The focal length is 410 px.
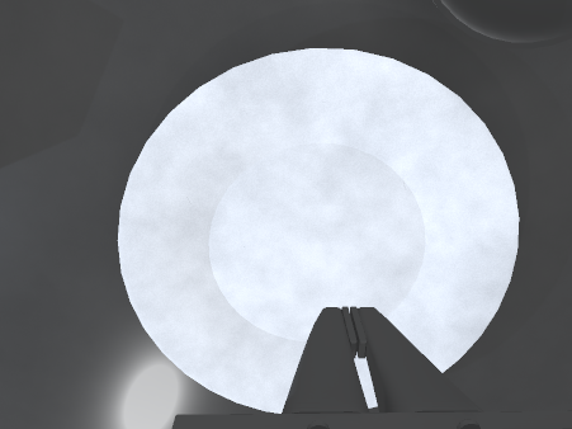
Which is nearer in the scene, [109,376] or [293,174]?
[293,174]

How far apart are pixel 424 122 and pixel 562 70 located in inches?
3.52

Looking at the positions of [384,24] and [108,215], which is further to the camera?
[108,215]

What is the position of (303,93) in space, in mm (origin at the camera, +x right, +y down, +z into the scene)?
(10, -68, 227)

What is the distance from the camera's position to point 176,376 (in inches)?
12.11

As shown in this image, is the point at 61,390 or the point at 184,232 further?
the point at 61,390

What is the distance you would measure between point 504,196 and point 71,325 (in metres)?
0.30

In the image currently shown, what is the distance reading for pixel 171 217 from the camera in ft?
0.83

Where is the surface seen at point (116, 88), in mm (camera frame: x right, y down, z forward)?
(-100, -74, 238)

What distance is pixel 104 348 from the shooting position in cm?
29.9

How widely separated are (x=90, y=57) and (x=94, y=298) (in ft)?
0.52

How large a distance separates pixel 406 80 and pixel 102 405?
31.8 cm

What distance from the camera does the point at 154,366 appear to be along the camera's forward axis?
0.30m

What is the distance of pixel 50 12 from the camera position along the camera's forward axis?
0.735 feet

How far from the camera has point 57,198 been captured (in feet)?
0.85

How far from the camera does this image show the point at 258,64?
21.6cm

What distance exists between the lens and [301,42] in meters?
0.23

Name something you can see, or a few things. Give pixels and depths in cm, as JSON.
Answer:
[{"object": "plate", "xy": [315, 218], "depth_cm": 26.2}]
